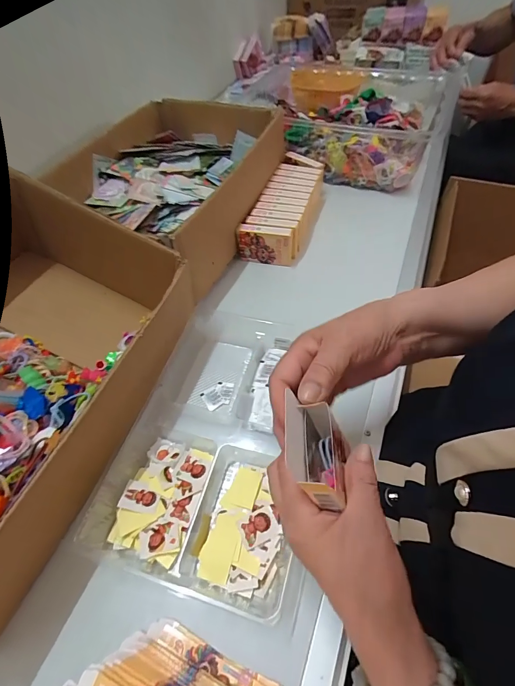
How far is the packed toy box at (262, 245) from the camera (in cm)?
58.3
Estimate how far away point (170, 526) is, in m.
0.326
